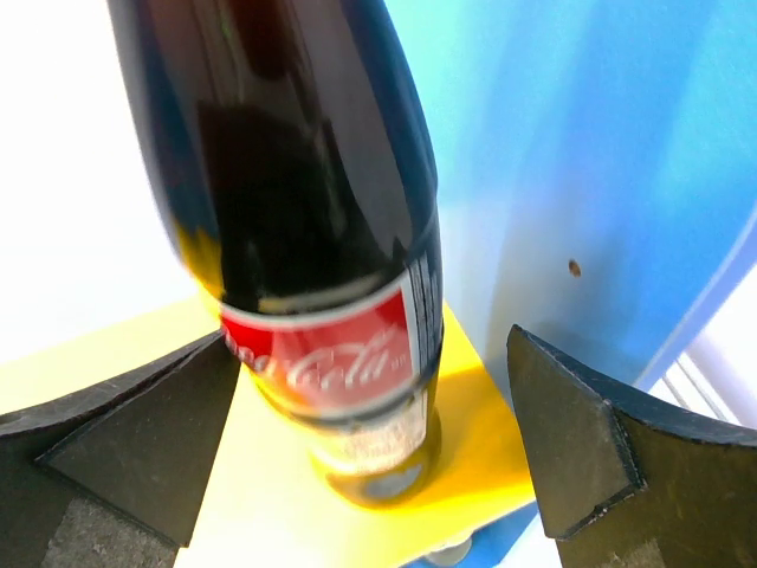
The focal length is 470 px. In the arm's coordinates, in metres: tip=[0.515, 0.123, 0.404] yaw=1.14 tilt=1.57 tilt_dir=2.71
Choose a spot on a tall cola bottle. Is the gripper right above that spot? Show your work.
Tall cola bottle: at (321, 237)
Going straight down, the gripper lands at: (400, 461)
Offset right in the picture: about -0.001 m
Offset up in the picture: about -0.020 m (as if seen from straight overhead; perspective puts the point's pixel above the landing spot)
Picture right, in the arm's axes = (cos(yaw), sin(yaw)) = (cos(1.14), sin(1.14)) = (0.418, 0.909)
Picture up, in the arm's axes = (-sin(yaw), cos(yaw)) = (-0.909, 0.418)
Move = offset right * picture right + offset up * picture up = -0.001 * (0.418, 0.909) + (-0.020) * (-0.909, 0.418) = (0.018, -0.009) m
New position = tip + move = (0.515, 0.123) + (0.018, -0.009) = (0.533, 0.114) m
Length of the move = sqrt(0.018^2 + (-0.009)^2) = 0.02012 m
Lined up (within 0.02 m)? 0.02012 >= 0.02, so no
